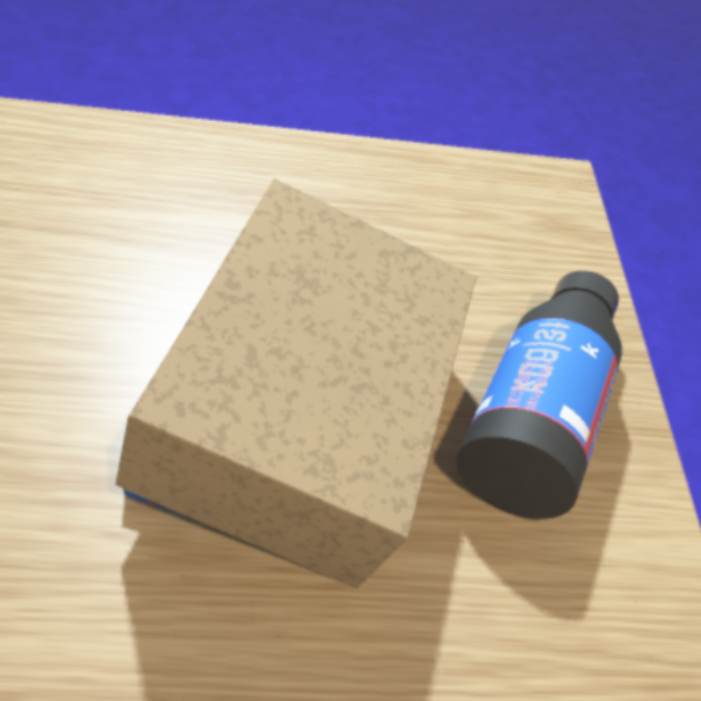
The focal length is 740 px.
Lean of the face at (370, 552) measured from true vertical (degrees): 0 degrees
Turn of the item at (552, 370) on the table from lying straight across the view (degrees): 64 degrees
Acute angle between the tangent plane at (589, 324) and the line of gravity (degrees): 81 degrees
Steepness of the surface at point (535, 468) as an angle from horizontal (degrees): 90 degrees
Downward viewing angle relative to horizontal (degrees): 49 degrees
